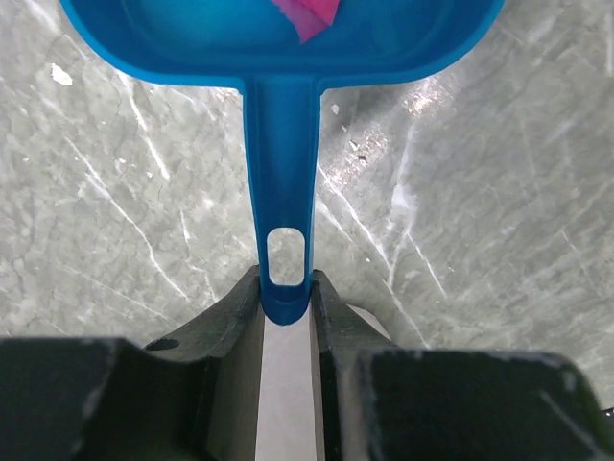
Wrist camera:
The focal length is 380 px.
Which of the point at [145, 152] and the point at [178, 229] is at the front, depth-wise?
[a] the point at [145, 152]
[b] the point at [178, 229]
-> [a] the point at [145, 152]
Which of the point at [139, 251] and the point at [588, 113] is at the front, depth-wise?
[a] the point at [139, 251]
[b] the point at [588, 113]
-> [b] the point at [588, 113]
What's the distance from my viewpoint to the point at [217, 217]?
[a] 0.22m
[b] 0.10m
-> [a] 0.22m
